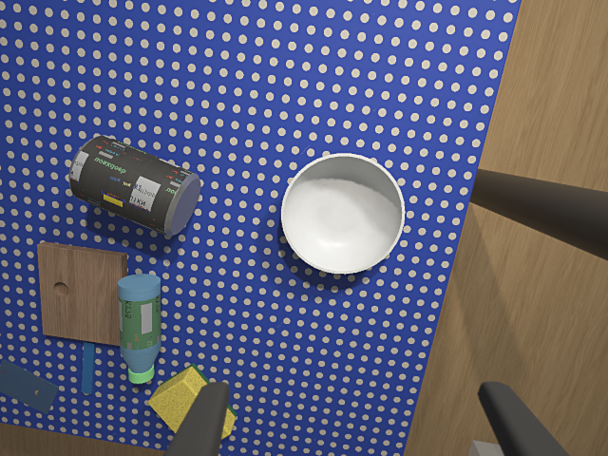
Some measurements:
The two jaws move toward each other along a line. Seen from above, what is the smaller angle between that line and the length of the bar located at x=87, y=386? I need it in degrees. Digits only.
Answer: 79
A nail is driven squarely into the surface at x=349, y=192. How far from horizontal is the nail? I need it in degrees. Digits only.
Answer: 90
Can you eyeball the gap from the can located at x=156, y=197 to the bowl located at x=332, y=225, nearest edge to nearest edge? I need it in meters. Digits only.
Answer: 0.095
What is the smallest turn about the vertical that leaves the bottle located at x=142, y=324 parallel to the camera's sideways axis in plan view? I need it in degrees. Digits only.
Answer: 85
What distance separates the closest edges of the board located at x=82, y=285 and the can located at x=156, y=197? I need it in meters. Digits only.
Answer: 0.065
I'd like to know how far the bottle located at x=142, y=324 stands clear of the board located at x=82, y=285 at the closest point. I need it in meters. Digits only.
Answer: 0.007
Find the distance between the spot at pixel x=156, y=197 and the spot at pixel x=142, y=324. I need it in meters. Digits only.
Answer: 0.166
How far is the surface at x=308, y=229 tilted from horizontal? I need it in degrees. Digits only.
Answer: 36
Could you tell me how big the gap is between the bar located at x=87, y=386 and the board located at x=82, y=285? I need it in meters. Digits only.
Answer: 0.008
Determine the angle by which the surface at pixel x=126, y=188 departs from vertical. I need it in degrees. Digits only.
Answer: 82
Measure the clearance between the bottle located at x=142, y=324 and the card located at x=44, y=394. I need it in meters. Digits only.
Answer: 0.132
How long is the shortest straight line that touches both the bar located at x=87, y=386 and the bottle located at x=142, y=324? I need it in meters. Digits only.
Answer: 0.055
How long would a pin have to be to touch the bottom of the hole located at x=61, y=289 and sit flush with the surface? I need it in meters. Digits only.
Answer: 0.007
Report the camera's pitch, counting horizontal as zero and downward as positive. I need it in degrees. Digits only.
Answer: 76
